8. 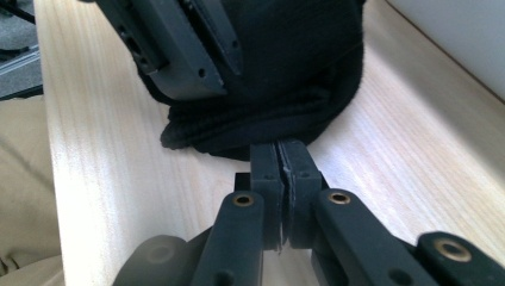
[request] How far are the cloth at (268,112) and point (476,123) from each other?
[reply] approx. 9.5 cm
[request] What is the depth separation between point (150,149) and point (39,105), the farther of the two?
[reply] approx. 15.0 cm
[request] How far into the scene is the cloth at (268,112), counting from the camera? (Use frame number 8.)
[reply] approx. 10.4 cm
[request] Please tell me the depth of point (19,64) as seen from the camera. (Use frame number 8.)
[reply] approx. 108.7 cm
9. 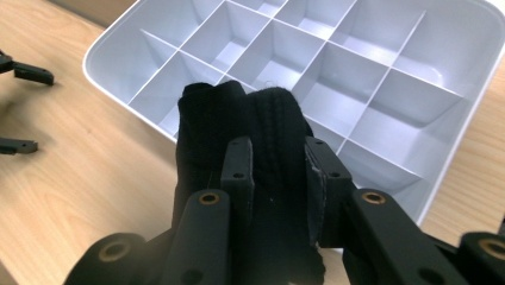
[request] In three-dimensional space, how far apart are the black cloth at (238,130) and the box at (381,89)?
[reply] approx. 19.5 cm
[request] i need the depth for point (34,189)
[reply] approx. 28.9 cm
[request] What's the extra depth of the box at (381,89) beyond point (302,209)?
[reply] approx. 15.1 cm
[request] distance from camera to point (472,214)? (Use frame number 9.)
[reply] approx. 22.7 cm
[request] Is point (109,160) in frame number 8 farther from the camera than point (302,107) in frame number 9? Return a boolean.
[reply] false
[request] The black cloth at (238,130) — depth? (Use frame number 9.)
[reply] approx. 10.3 cm
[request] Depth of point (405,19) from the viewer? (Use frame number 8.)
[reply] approx. 14.5 cm
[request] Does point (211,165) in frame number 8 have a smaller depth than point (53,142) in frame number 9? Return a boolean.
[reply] true
